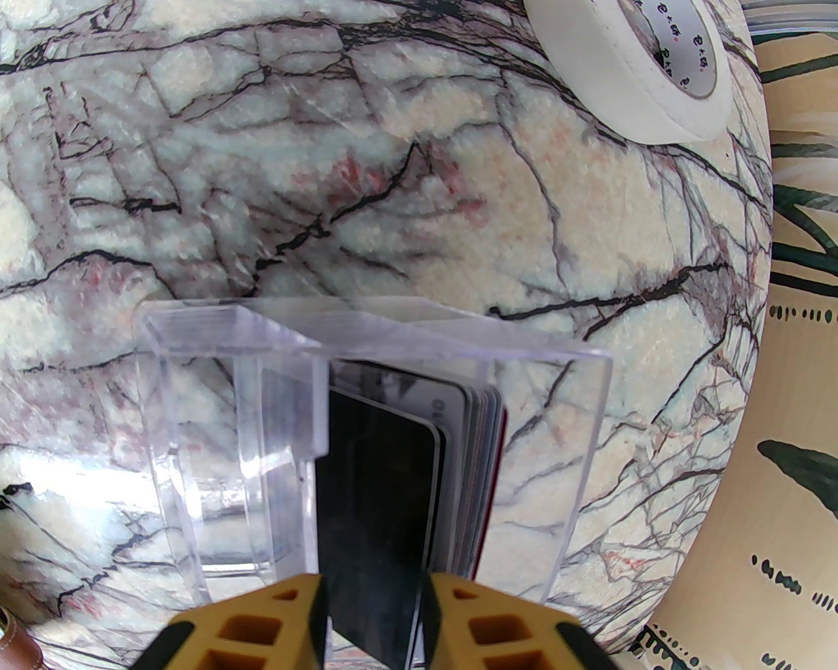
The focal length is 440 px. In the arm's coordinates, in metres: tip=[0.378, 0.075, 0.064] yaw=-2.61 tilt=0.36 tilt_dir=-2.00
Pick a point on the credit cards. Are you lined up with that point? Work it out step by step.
Credit cards: pixel (471, 458)
Going straight down, the gripper lands at: (388, 555)
Gap right in the picture ≈ 0.017 m
Gap up in the picture ≈ 0.025 m
Picture right, in the arm's axes = (cos(yaw), sin(yaw)) = (cos(-2.61), sin(-2.61)) = (-0.862, -0.507)
Picture up, in the arm's axes = (-sin(yaw), cos(yaw)) = (0.507, -0.862)
Move = gap right × picture right + gap up × picture up = 0.017 × (-0.862, -0.507) + 0.025 × (0.507, -0.862) = (-0.002, -0.030) m
Target = tip + move = (0.378, 0.075) + (-0.002, -0.030) = (0.376, 0.045) m
Length of the move = √((-0.002)² + (-0.030)²) = 0.030 m
Lined up (within 0.02 m)? 0.030 ≥ 0.02, so no
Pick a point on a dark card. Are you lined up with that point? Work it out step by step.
Dark card: pixel (380, 472)
Going straight down, the gripper lands at: (388, 555)
Gap right in the picture ≈ 0.001 m
Gap up in the picture ≈ 0.019 m
Picture right, in the arm's axes = (cos(yaw), sin(yaw)) = (cos(-2.61), sin(-2.61)) = (-0.862, -0.507)
Picture up, in the arm's axes = (-sin(yaw), cos(yaw)) = (0.507, -0.862)
Move = gap right × picture right + gap up × picture up = 0.001 × (-0.862, -0.507) + 0.019 × (0.507, -0.862) = (0.009, -0.017) m
Target = tip + move = (0.378, 0.075) + (0.009, -0.017) = (0.387, 0.058) m
Length of the move = √(0.009² + (-0.017)²) = 0.019 m
Lined up (within 0.02 m)? 0.019 < 0.02, so yes
